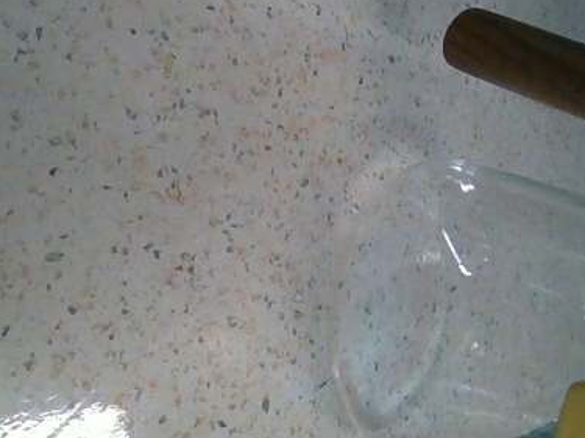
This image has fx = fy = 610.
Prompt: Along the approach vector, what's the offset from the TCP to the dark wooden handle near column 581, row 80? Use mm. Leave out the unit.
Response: 109

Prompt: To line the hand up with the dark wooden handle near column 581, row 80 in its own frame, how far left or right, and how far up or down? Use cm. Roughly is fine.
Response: 10 to the right; 2 up

